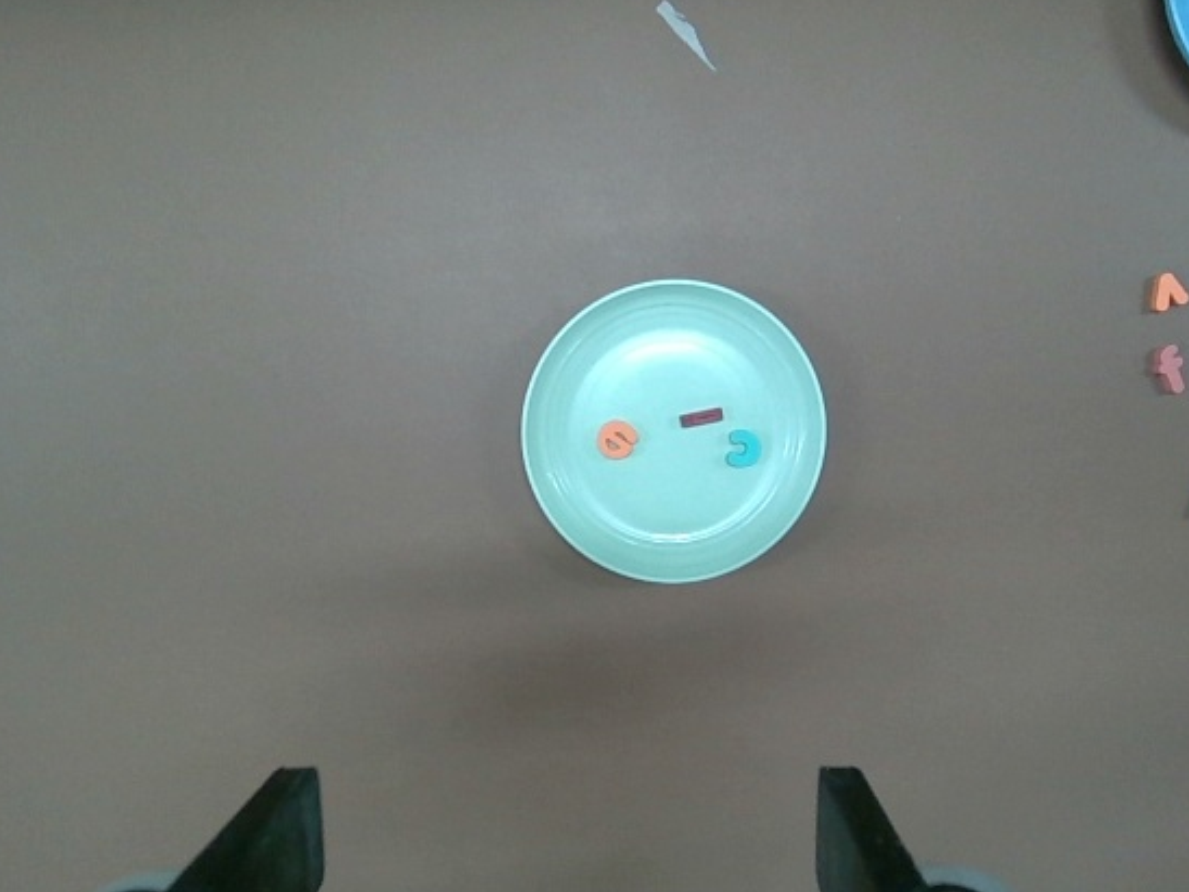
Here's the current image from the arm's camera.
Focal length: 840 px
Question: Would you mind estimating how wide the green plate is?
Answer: 0.197 m

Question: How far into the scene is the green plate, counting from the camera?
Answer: 0.563 m

